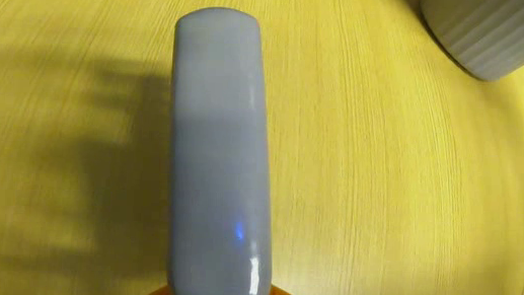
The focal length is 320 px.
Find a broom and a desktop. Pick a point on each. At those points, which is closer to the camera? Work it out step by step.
Broom: pixel (220, 164), depth ~ 10.8 cm
Desktop: pixel (62, 73), depth ~ 23.8 cm
Comparison: 10.8 < 23.8
Answer: broom
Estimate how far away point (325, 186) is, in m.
0.246
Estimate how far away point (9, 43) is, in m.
0.236
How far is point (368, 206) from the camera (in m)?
0.247
